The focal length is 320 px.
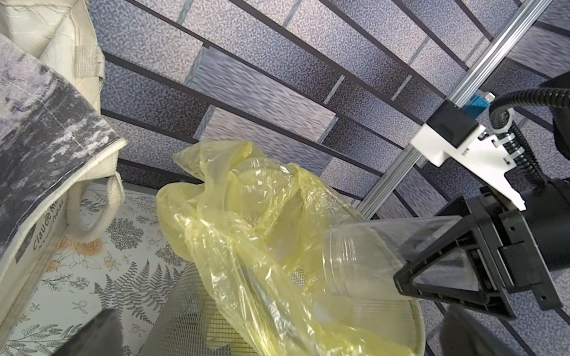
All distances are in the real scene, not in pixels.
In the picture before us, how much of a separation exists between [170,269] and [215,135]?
25.8 centimetres

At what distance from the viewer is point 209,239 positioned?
0.24m

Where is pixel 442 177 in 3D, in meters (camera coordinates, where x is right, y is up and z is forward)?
(0.406, 0.006, 0.864)

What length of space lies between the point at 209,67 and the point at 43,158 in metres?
0.38

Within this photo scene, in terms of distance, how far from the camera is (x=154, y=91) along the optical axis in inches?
22.24

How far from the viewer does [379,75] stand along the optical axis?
0.74 m

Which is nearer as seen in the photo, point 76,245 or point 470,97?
point 76,245

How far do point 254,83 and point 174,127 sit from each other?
176 mm

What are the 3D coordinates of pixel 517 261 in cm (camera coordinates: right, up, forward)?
(15.7, -5.1, 23.4)

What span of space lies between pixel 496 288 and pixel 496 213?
5.0 cm

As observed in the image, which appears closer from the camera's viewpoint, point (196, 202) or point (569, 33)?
point (196, 202)

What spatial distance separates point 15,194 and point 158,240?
352mm

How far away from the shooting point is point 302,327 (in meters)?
0.23

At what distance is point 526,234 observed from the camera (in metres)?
0.23

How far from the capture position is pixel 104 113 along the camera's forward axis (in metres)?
0.56

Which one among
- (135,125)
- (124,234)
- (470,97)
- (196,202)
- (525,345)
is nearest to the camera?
(196,202)

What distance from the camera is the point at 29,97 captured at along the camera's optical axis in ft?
0.83

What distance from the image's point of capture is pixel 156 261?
1.785 feet

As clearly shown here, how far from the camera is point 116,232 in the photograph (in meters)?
0.53

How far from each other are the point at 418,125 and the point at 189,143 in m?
0.61

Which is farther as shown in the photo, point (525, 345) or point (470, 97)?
point (470, 97)

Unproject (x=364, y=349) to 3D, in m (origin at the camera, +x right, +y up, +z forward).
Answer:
(0.056, -0.113, 0.250)

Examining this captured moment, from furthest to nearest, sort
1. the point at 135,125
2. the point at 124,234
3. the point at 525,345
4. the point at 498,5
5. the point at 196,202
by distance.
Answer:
the point at 498,5 > the point at 525,345 > the point at 135,125 > the point at 124,234 > the point at 196,202
